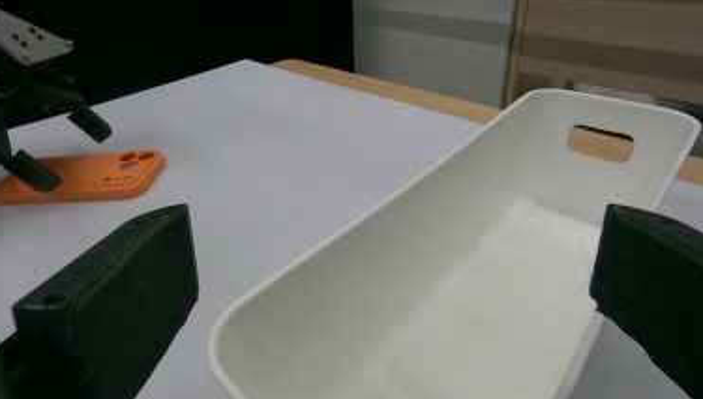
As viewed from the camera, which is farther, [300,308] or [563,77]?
[563,77]

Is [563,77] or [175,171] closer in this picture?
[175,171]

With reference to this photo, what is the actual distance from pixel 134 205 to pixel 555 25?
139.5cm

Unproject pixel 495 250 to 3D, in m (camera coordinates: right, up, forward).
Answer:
(0.101, -0.035, 0.284)

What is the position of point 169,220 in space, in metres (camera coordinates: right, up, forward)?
(-0.036, -0.004, 0.081)

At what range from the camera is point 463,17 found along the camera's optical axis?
146.3 centimetres

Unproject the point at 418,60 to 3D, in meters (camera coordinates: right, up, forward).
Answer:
(0.281, 0.575, 1.672)

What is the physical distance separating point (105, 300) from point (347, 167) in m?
0.340

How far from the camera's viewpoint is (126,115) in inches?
21.97

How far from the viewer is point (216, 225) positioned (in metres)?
0.336

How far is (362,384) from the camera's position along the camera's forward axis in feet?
0.689

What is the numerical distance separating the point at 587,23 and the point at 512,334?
4.445ft

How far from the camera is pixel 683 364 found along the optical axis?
0.072 meters

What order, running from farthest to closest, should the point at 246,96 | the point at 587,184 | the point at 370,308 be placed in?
the point at 246,96 > the point at 587,184 > the point at 370,308

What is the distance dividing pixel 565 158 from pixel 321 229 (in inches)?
7.44

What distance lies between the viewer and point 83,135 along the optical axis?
507 mm

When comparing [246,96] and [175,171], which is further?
[246,96]

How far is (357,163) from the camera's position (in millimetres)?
402

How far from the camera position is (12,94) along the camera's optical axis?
1.206ft

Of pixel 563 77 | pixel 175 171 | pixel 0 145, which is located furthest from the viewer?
pixel 563 77

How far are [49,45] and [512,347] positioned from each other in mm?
437

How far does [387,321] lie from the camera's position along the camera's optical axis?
0.740 feet

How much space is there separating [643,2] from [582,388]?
1.346m
